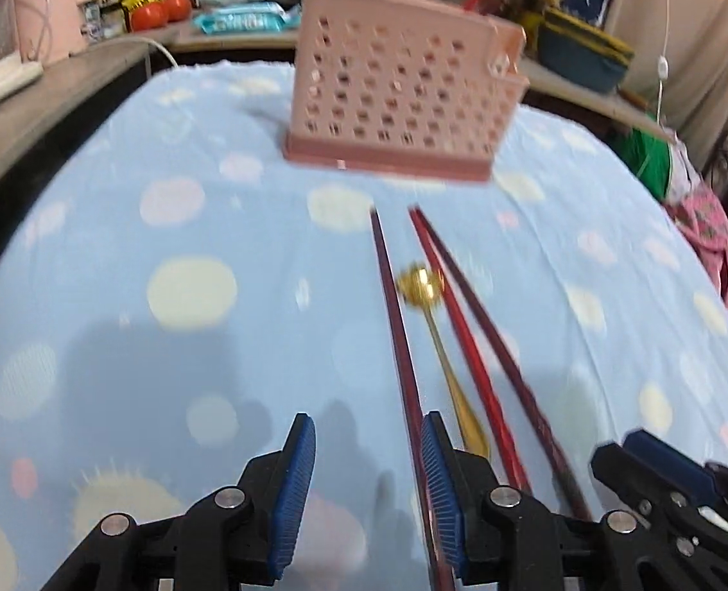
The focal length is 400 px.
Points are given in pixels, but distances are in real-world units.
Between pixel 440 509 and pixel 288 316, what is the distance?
140mm

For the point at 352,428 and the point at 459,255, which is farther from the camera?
the point at 459,255

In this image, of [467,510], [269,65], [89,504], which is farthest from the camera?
[269,65]

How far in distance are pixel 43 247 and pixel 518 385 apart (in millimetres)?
323

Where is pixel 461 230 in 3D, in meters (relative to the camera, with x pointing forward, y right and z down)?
(0.279, 0.070, -0.048)

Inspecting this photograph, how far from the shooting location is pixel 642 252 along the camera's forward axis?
316 millimetres

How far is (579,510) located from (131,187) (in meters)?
0.359

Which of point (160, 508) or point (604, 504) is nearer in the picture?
point (160, 508)

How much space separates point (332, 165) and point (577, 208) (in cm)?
23.5

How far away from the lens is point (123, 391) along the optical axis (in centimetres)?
16.2

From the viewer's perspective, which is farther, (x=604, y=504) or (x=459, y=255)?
(x=459, y=255)

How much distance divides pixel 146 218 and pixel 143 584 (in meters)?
0.239

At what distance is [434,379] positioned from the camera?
7.70 inches

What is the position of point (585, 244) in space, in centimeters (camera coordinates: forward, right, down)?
(30.0, 19.0, -4.7)

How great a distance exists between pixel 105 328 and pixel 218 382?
3.00 inches

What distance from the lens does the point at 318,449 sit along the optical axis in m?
0.164

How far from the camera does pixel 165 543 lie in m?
0.064

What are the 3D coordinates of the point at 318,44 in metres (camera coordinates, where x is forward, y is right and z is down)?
(0.236, -0.032, -0.177)

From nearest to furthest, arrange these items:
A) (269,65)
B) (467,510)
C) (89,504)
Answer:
1. (467,510)
2. (89,504)
3. (269,65)

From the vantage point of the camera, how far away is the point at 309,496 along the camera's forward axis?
149 mm

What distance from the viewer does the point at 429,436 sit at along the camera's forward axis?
11.0cm

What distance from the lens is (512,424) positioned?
0.183 m

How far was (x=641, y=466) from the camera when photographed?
0.388ft
